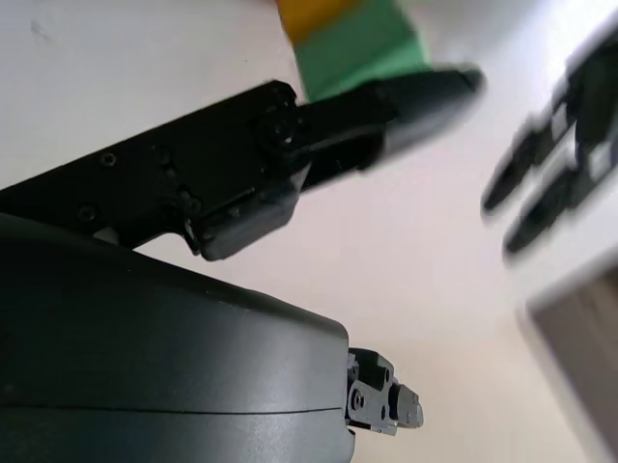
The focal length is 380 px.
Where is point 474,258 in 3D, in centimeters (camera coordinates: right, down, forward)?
(23.8, 4.0, 57.2)

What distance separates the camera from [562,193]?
0.282 m

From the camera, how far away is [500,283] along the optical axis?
2.146 feet

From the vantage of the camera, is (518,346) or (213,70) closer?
(213,70)

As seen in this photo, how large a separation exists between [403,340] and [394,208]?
1.460ft

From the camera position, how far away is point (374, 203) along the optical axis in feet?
1.412

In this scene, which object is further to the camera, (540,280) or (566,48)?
(540,280)

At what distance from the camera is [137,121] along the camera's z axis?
0.988 feet

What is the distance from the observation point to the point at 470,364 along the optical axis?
3.130 ft

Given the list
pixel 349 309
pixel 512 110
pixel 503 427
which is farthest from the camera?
pixel 503 427

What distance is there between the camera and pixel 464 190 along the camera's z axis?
442mm

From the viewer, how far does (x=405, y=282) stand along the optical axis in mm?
589

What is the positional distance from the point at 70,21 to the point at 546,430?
120.6 centimetres

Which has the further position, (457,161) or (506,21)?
(457,161)

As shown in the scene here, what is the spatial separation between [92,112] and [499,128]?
0.365 metres

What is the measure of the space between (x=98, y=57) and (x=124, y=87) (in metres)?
0.025

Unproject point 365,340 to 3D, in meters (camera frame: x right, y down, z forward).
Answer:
(0.096, 0.217, 0.758)

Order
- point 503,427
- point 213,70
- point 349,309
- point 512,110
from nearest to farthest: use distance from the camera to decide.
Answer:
point 213,70 → point 512,110 → point 349,309 → point 503,427

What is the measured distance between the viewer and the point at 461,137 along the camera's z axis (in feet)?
1.233

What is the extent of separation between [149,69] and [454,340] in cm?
79.9

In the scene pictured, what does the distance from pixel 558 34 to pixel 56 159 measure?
0.426 m

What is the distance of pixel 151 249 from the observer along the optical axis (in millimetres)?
418

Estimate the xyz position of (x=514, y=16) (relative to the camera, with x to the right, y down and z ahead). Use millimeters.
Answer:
(150, -165, 286)
